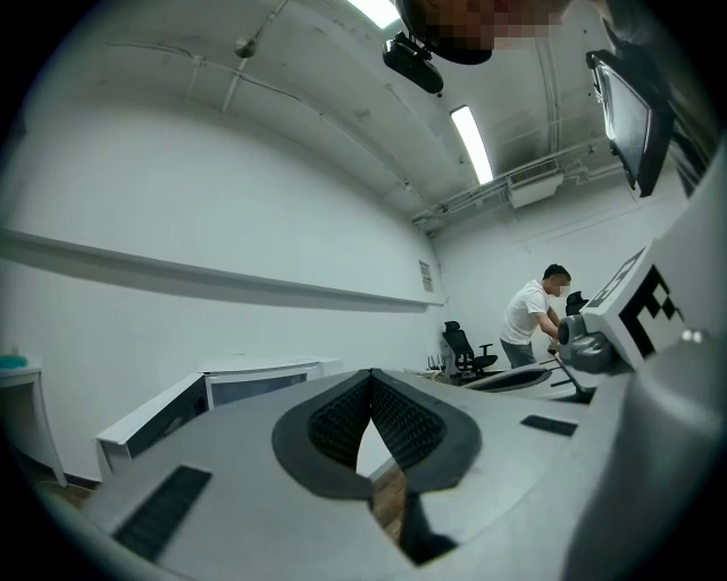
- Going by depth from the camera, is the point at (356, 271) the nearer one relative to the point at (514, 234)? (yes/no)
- Yes
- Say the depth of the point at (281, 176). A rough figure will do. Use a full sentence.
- The point at (281, 176) has a depth from the camera of 4 feet.
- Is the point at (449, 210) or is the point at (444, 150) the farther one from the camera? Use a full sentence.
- Out of the point at (449, 210) and the point at (444, 150), the one further from the camera is the point at (449, 210).
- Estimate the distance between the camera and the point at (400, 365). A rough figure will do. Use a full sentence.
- The camera sees the point at (400, 365) at a depth of 7 feet.
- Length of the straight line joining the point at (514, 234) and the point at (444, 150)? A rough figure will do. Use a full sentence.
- The actual distance between the point at (514, 234) and the point at (444, 150) is close to 6 feet.
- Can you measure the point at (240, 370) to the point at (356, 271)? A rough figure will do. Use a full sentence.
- Measured point to point, the point at (240, 370) and the point at (356, 271) are 5 feet apart.
